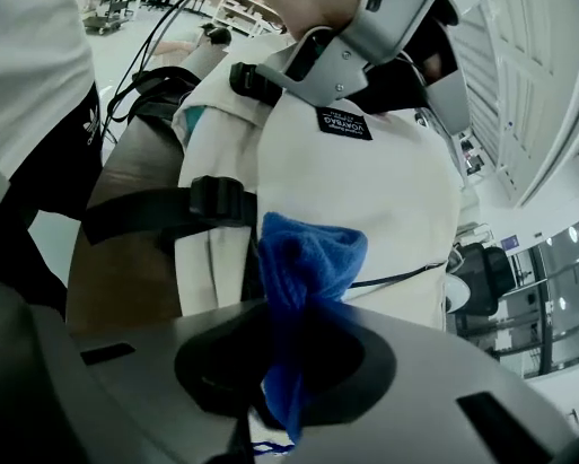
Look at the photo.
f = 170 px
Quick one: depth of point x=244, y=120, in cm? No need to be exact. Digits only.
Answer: 11
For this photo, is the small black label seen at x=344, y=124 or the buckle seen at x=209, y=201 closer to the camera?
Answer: buckle
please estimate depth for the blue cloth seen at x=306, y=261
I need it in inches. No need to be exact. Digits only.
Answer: 4
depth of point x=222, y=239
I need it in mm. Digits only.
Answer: 108
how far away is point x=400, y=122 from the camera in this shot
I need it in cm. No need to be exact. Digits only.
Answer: 14
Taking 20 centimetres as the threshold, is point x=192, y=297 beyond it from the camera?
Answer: no
